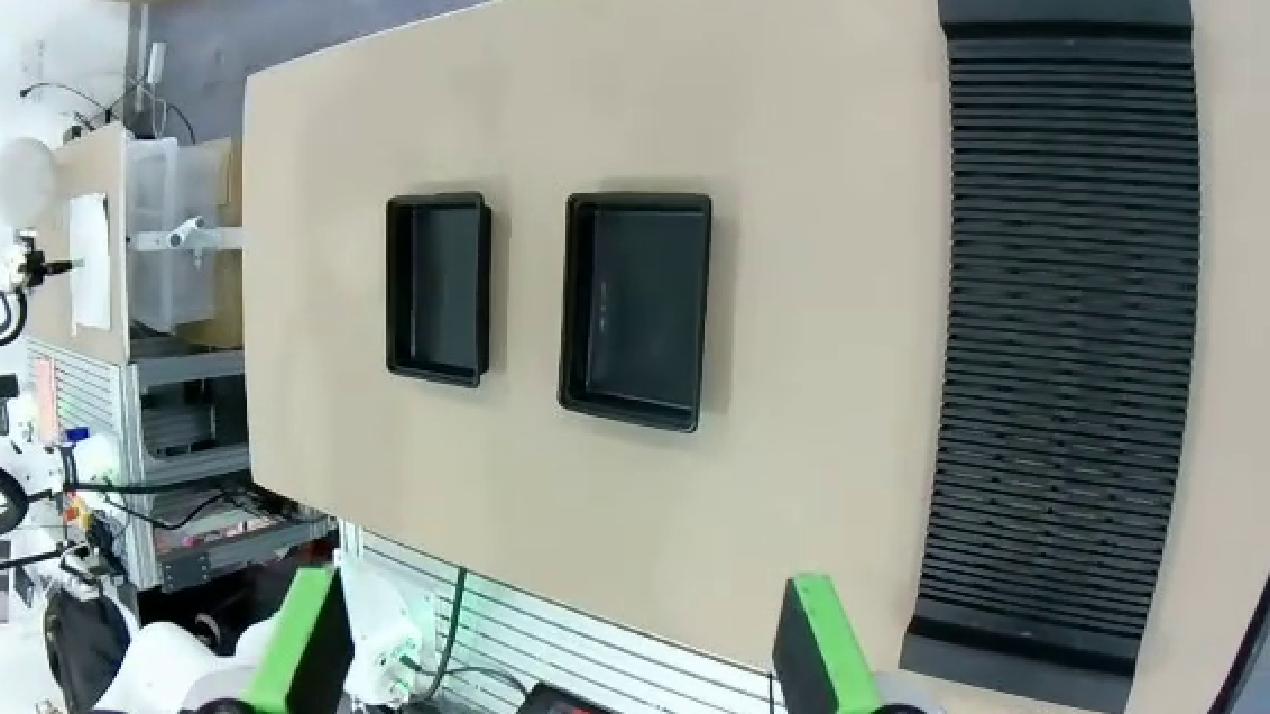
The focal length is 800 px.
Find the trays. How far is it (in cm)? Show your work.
Location: (636, 308)
Opposite edges: (564, 307), (705, 313)
Size in the image = sqrt((705 - 564)**2 + (313 - 307)**2) = 141 px
True size ~ 12.6 cm
Distance from the camera = focal length * true size / size in the image = 800 * 12.6 / 141 = 71.5 cm
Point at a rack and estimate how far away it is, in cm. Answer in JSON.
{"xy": [1057, 313], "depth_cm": 45.5}
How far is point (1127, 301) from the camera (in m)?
0.42
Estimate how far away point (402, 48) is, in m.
0.84
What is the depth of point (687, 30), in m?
0.62
